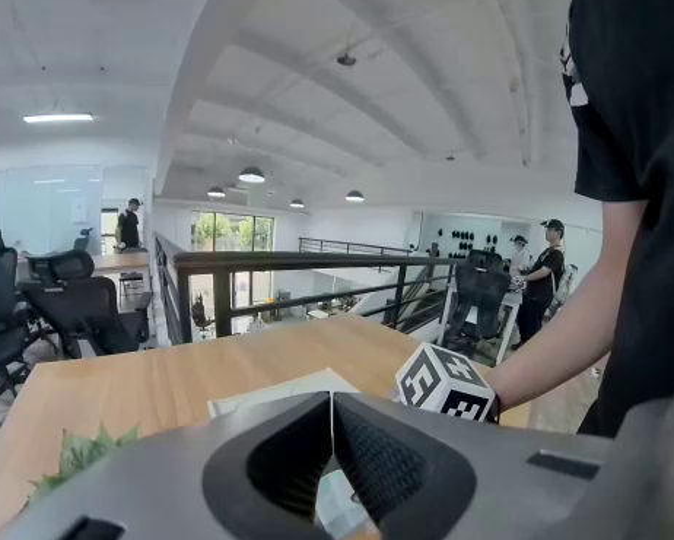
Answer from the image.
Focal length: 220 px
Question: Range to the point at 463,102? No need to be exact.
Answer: That's 10 feet.

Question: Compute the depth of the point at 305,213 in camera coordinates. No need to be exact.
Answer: It's roughly 22 feet from the lens.

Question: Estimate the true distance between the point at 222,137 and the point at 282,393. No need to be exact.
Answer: ~19 feet

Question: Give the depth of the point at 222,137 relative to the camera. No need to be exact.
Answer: 15 feet.

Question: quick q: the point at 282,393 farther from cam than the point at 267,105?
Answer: nope

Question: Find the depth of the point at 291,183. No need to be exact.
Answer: I'd say 22 feet.

